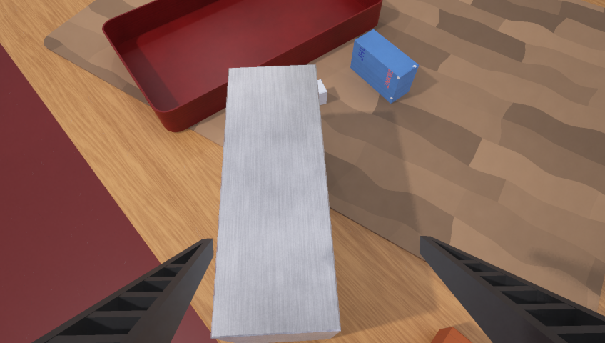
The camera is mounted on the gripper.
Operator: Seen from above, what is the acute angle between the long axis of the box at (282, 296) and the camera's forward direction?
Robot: 2 degrees
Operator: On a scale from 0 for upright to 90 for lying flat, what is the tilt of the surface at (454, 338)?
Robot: 90 degrees
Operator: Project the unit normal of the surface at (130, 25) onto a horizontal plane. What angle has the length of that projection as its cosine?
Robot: 0 degrees
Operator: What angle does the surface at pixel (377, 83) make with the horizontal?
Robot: 90 degrees
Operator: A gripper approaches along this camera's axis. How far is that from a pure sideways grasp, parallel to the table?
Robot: 62 degrees
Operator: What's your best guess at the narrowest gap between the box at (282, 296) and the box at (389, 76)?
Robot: 97 millimetres
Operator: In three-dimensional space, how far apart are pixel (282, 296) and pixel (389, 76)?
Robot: 264 millimetres
